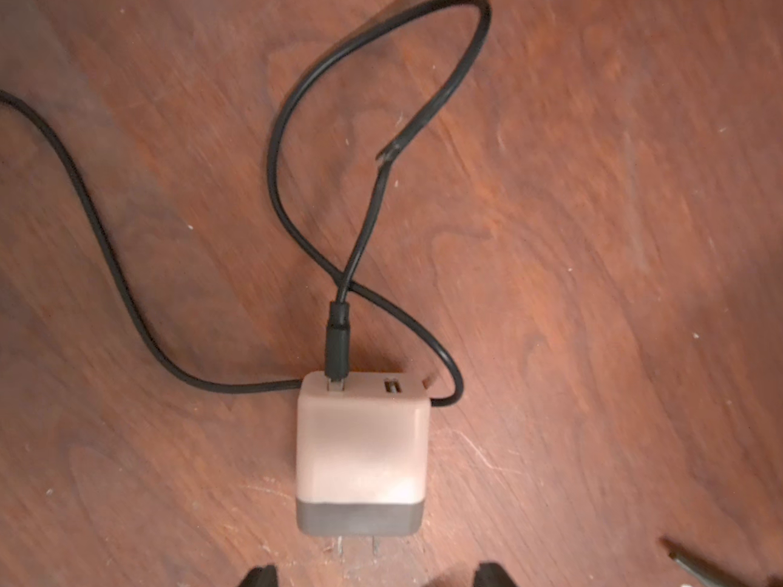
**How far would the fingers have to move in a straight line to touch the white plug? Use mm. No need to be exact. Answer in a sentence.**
The gap is 39mm.

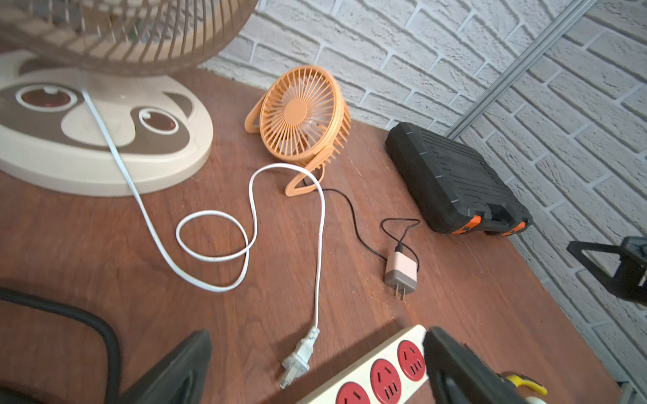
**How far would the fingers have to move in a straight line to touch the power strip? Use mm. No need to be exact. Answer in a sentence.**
The gap is 175mm.

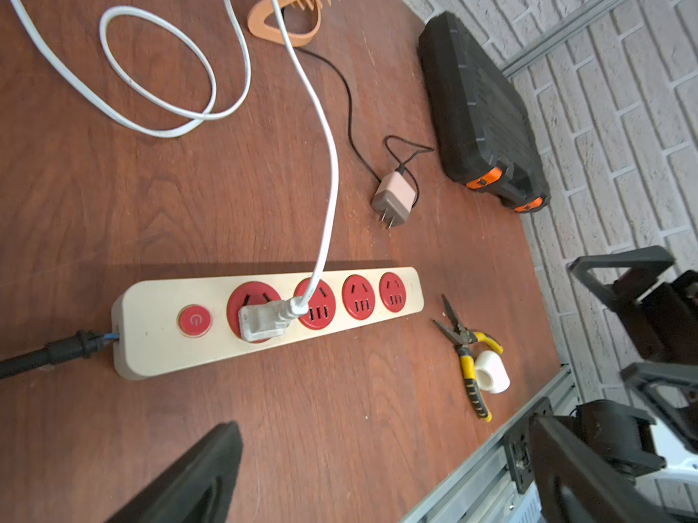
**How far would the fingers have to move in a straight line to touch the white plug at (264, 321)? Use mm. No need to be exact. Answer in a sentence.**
The gap is 105mm.

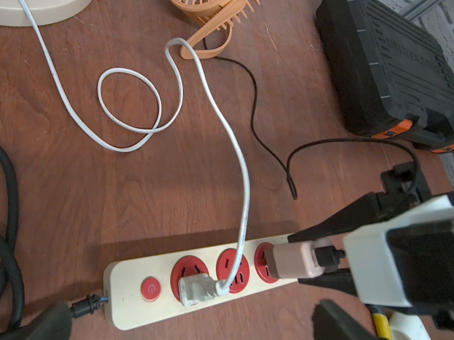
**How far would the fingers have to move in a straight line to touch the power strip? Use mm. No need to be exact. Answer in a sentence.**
The gap is 115mm.

